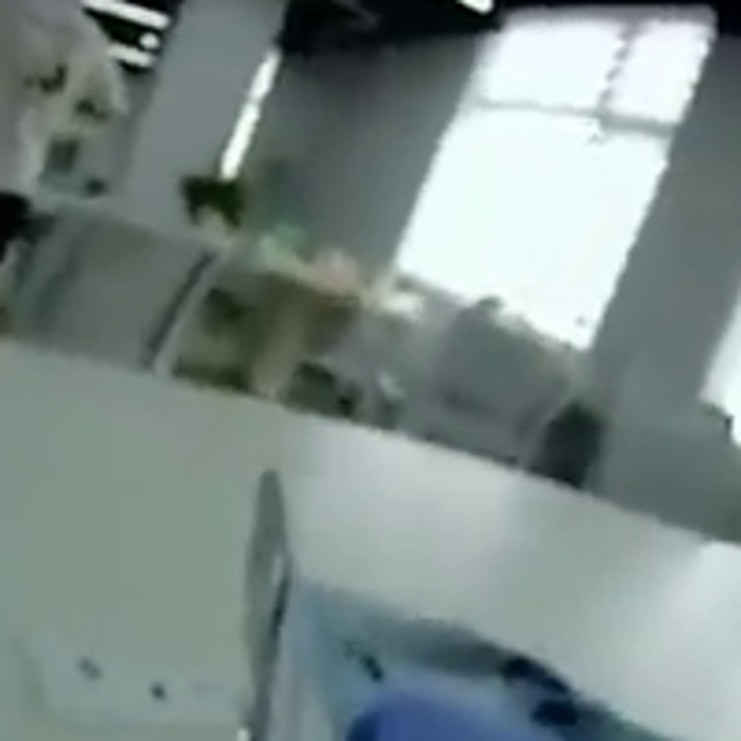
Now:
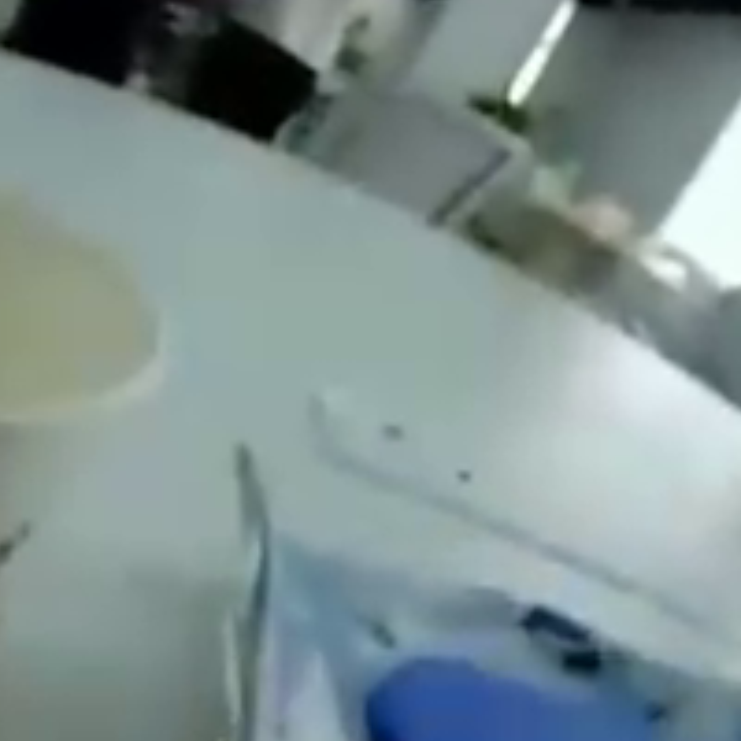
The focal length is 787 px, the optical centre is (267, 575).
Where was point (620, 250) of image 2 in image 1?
[356, 299]
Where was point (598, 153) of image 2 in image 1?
[320, 205]
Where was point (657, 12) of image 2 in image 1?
[359, 49]
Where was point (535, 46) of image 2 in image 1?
[244, 109]
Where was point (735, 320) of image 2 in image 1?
[477, 335]
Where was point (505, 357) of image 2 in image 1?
[206, 521]
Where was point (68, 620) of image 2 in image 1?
out of view
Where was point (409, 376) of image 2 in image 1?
[108, 593]
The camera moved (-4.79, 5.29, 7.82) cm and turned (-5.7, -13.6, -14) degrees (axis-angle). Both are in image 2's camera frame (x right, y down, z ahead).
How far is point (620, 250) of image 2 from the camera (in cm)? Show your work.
Same point in image 1: (356, 299)
Lens distortion: too large to triangulate
Depth ~ 263.0 cm
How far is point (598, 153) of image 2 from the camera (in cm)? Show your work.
Same point in image 1: (320, 205)
Lens distortion: too large to triangulate
Depth ~ 436.3 cm
